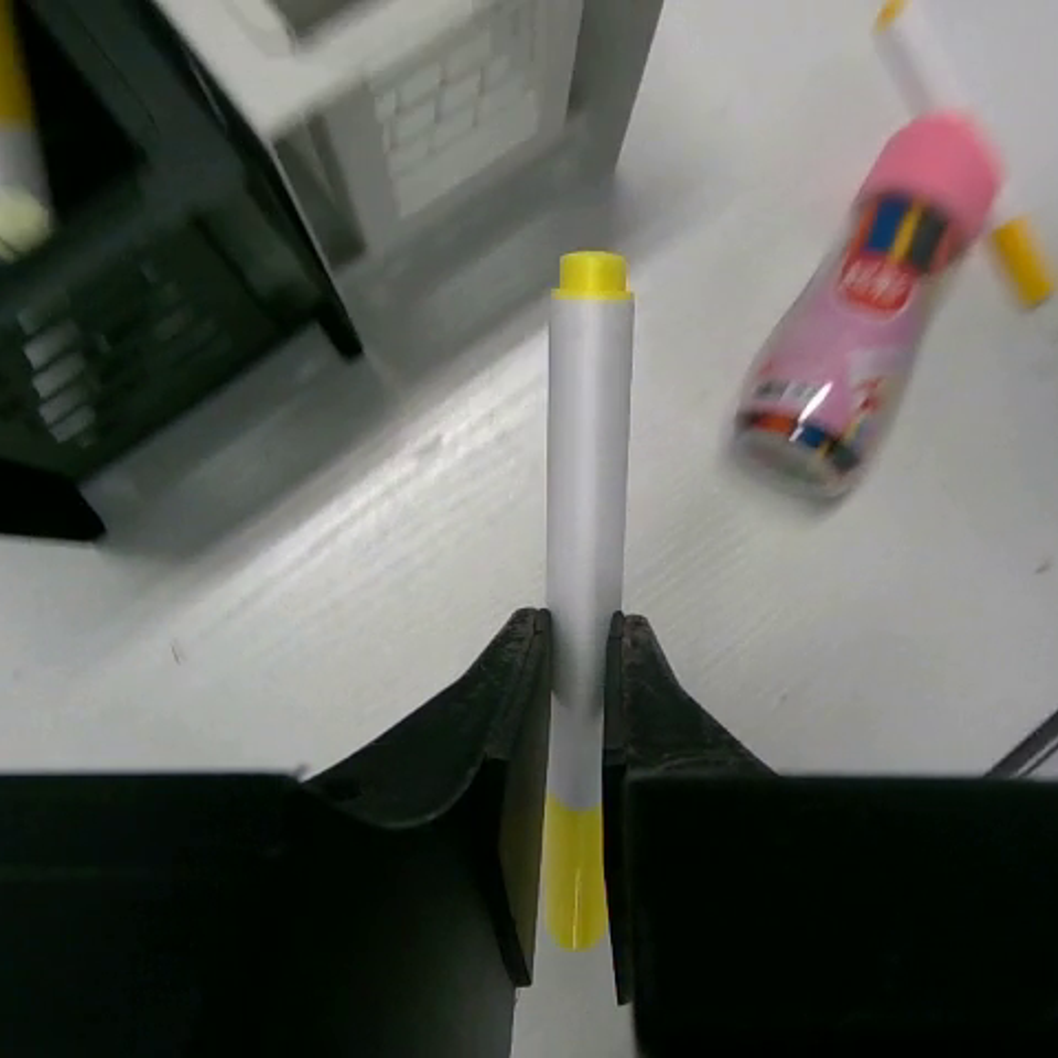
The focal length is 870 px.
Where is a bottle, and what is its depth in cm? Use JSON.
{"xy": [834, 364], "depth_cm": 26.2}
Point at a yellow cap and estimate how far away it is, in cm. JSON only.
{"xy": [594, 274], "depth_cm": 13.9}
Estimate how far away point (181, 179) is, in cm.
15.8
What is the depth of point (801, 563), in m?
0.30
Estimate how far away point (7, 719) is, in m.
0.27
